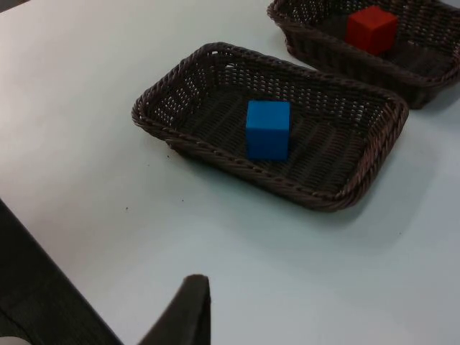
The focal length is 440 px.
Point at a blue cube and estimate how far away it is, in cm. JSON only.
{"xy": [267, 130], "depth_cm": 49.1}
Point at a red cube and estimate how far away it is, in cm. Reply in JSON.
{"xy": [371, 29], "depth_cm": 60.4}
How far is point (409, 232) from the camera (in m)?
0.463
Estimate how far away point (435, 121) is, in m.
0.576
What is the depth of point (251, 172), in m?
0.455
